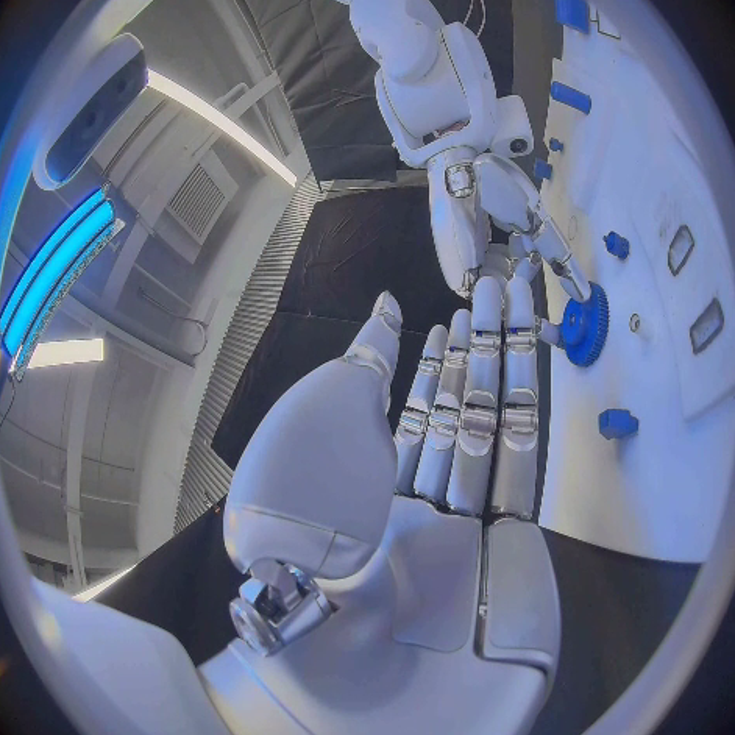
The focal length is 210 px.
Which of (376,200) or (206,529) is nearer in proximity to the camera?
(206,529)

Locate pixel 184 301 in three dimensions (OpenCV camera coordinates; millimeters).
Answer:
(-1617, -469, 1445)

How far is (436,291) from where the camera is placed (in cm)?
76.1

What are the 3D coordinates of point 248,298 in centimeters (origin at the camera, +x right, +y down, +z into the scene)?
(-82.4, -38.3, 131.7)

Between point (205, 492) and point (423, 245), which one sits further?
point (205, 492)

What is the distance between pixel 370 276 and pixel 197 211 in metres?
1.740

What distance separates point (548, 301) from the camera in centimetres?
22.1

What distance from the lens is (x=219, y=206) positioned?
142.5cm

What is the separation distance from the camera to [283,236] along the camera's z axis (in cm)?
135.6

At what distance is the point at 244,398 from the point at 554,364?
1.181m

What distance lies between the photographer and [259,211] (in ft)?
5.038

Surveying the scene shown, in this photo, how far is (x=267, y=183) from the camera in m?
1.623

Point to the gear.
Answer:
(585, 326)

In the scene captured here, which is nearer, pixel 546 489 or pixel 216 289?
pixel 546 489

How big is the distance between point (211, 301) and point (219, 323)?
0.770 feet

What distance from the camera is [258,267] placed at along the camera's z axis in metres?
1.370

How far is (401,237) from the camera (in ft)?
2.900

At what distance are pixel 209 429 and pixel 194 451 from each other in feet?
0.797
